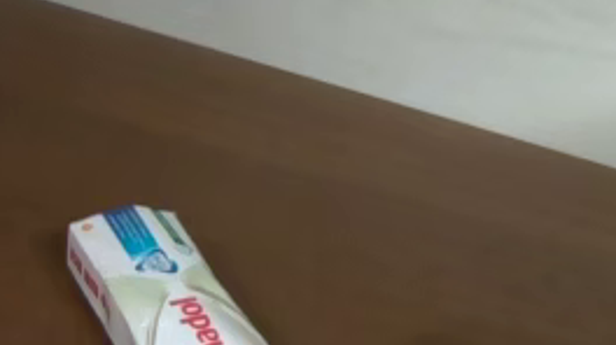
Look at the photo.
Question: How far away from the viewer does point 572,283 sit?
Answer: 44.3 centimeters.

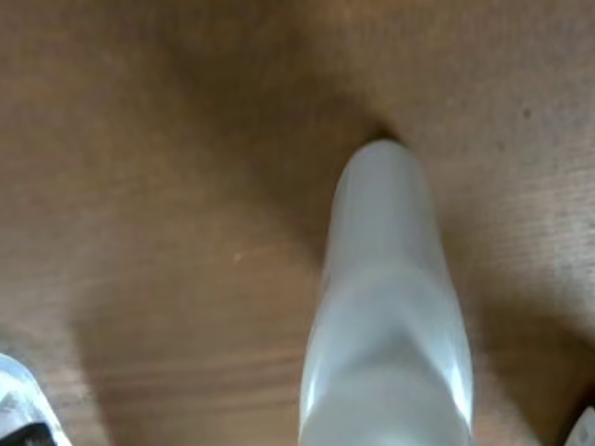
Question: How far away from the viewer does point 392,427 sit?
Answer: 8.4 centimeters.

